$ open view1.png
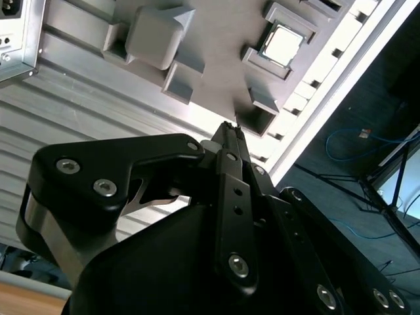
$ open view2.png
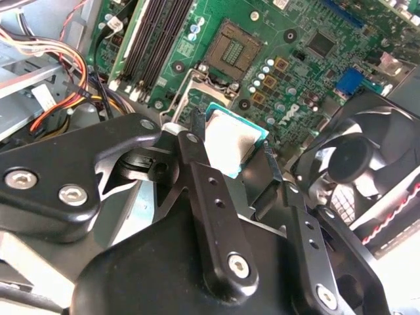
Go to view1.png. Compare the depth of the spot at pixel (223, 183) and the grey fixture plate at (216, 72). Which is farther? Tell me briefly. I think the grey fixture plate at (216, 72).
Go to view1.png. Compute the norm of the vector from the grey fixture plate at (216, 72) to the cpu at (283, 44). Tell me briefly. It's about 7.8 cm.
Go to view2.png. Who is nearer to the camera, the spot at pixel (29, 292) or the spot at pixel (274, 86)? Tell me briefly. Looks like the spot at pixel (29, 292).
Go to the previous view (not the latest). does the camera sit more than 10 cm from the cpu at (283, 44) Yep.
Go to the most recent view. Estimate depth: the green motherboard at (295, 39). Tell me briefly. Around 23.4 cm.
